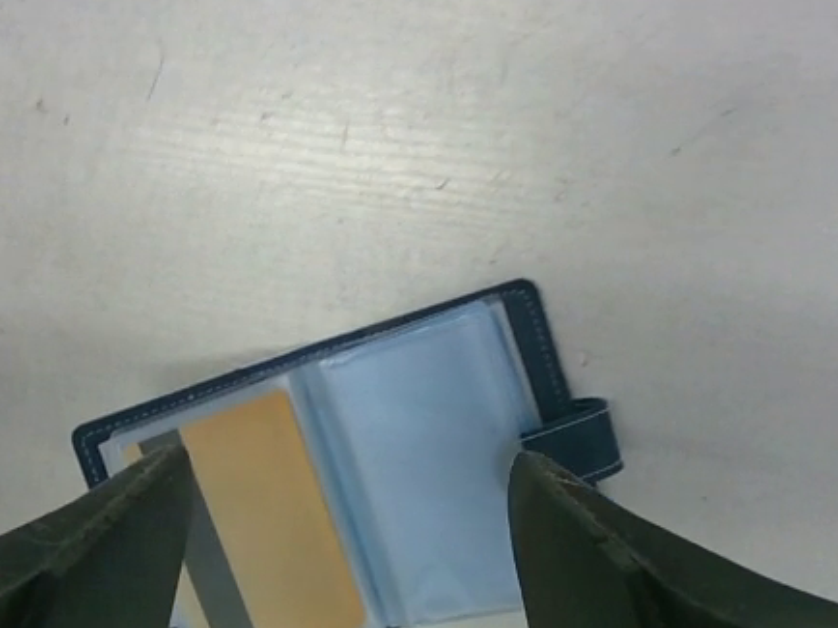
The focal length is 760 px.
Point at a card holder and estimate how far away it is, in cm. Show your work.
Pixel: (352, 458)
Edge pixels: (311, 346), (413, 626)
Size in pixels = √((413 - 311)² + (626 - 346)²) = 298 px
Real size ≈ 9.9 cm
Distance = focal length × real size / size in pixels = 760 × 9.9 / 298 = 25.2 cm
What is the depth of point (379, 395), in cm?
24.3
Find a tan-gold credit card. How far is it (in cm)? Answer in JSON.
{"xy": [271, 596], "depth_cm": 24.4}
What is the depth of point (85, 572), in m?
0.093
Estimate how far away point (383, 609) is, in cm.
25.5
